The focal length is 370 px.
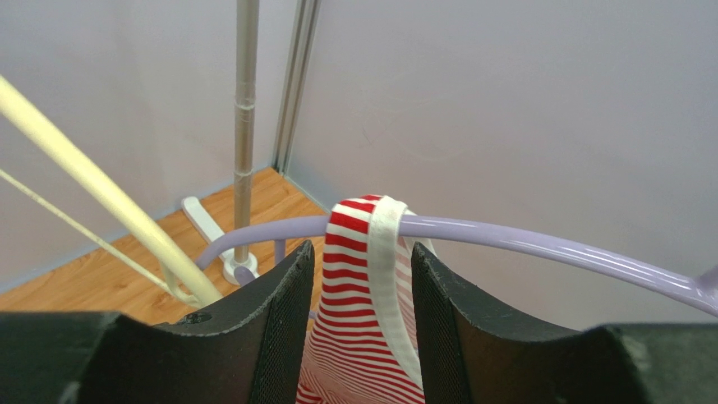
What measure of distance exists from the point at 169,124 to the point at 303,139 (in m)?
0.30

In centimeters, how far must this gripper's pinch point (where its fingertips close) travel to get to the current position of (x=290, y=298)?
5.1

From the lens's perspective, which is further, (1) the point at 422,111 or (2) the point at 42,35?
(1) the point at 422,111

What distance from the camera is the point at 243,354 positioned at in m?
0.06

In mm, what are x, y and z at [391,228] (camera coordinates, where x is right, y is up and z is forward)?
(11, -9, 145)

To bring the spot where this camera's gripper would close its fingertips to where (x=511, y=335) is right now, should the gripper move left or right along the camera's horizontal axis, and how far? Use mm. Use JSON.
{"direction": "right", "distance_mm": 26}

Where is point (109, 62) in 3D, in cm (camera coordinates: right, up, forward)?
(-32.8, 18.5, 46.4)

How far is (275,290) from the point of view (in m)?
0.09

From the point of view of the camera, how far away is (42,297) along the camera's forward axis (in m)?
0.54

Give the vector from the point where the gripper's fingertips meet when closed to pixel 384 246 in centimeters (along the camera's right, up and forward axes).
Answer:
(0.9, 0.2, -0.2)

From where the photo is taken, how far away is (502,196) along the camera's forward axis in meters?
0.60

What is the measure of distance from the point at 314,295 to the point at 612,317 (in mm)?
502

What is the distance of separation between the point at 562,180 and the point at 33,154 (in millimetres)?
717

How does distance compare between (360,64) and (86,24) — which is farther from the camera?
(360,64)

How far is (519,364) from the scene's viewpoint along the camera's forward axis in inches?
1.90

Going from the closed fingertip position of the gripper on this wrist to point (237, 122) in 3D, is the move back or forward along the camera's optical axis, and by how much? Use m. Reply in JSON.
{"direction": "forward", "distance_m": 0.271}

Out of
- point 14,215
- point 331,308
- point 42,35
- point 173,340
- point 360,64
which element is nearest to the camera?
point 173,340

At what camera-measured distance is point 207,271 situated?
64.6 centimetres

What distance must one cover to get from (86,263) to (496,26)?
2.404 feet

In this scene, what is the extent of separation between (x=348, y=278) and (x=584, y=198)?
0.49 m

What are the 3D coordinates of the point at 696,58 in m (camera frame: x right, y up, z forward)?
(0.366, 0.162, 0.396)

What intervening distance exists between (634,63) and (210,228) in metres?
0.70

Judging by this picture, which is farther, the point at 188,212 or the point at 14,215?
the point at 188,212

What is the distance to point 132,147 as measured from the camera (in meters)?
0.56

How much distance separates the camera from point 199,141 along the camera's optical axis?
2.189 ft

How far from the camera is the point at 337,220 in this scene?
5.95 inches

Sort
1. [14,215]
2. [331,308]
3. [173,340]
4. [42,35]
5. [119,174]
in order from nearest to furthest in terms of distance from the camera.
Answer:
1. [173,340]
2. [331,308]
3. [42,35]
4. [14,215]
5. [119,174]
